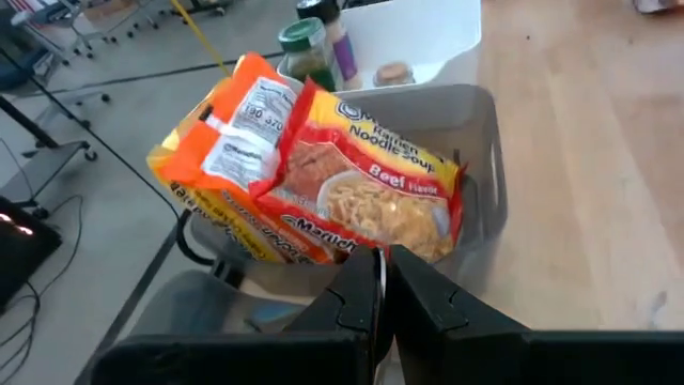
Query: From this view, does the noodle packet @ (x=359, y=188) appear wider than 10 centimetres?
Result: Yes
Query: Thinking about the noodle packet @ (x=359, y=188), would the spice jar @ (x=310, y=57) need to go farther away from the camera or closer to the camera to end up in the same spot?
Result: Closer
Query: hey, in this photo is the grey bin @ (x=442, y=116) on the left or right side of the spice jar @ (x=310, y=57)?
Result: Right
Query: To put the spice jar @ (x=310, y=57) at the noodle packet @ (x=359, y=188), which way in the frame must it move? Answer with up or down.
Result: Down
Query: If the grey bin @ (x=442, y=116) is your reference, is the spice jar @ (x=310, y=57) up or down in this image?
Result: Up
